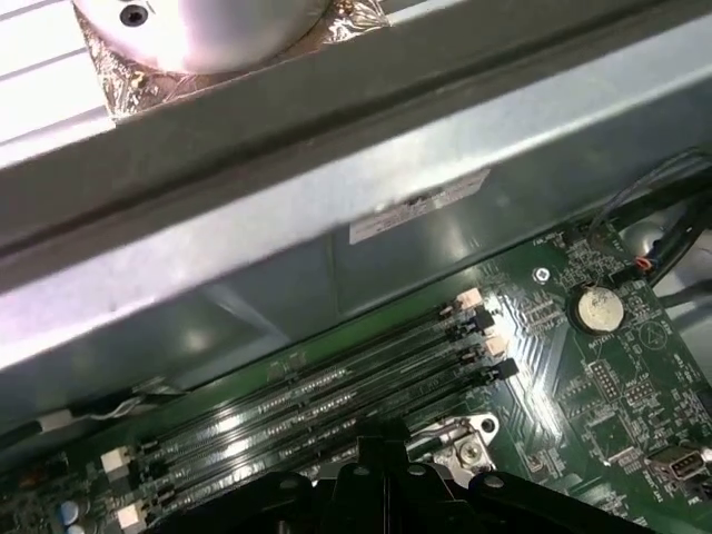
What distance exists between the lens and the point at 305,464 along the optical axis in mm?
179

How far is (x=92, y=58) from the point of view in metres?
0.243

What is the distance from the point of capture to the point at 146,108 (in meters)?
0.235

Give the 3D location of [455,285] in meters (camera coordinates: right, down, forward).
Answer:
(0.044, 0.006, 0.197)

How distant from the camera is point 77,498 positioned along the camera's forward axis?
0.570ft

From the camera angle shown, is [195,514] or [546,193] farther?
[546,193]

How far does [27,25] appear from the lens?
0.249 meters

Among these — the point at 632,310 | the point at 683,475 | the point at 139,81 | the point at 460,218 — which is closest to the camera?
the point at 460,218

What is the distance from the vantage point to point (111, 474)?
0.528 feet

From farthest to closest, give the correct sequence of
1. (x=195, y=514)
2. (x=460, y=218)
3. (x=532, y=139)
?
(x=460, y=218), (x=195, y=514), (x=532, y=139)

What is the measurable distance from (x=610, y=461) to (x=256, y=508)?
15.6 centimetres

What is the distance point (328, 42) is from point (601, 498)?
0.259 m

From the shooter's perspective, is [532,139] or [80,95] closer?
[532,139]

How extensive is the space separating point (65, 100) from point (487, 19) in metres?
0.268

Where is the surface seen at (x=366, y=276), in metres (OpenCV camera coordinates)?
(0.003, 0.001, 0.132)

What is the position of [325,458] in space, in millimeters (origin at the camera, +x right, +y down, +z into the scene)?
(-13, 76, 180)

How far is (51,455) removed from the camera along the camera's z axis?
178 millimetres

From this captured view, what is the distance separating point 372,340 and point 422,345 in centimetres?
2.2

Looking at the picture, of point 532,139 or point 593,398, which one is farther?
point 593,398

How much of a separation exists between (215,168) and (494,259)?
17.5cm

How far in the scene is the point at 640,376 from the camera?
190mm

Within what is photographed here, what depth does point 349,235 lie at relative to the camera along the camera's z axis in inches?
3.48
